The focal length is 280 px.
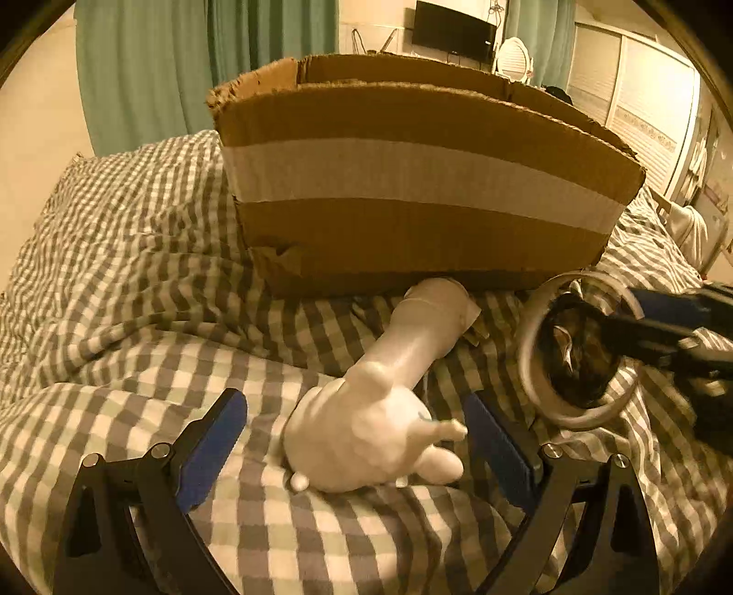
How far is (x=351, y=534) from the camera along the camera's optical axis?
0.080m

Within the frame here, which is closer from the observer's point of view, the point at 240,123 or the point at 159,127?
the point at 240,123

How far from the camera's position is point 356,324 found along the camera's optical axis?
18.1 centimetres

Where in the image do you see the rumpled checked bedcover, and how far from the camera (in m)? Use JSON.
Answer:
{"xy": [137, 274], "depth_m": 0.173}

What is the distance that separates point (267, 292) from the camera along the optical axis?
0.639 feet

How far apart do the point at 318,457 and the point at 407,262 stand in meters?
0.112

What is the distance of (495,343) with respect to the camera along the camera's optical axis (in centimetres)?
17.3

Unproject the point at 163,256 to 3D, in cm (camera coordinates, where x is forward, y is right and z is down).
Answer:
(18.6, -15.5, -4.6)

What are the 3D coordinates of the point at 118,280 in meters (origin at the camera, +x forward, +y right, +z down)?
(0.168, -0.193, -0.026)

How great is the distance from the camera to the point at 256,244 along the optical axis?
0.441ft

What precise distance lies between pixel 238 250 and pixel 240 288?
0.154ft

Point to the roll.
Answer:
[577,352]

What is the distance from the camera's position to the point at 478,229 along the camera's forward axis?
0.137m

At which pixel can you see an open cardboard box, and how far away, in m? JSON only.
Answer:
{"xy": [412, 182], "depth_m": 0.113}

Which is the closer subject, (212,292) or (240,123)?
(240,123)

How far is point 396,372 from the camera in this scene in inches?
5.27

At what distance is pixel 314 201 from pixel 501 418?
0.115m

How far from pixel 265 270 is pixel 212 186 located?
0.628ft

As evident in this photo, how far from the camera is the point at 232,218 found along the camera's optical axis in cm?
23.3

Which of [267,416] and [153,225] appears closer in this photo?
[267,416]
